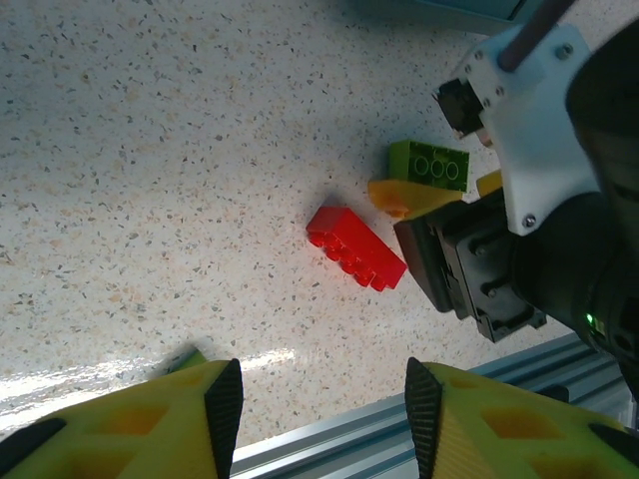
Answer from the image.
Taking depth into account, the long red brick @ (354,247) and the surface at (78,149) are 15.4 centimeters apart.
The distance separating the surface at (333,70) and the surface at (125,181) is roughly 14.7 centimeters.
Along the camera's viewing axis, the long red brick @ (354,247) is 23.5 centimeters out.
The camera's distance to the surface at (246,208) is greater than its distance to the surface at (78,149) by 4.6 centimeters.
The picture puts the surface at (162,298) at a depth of 21.0 centimeters.
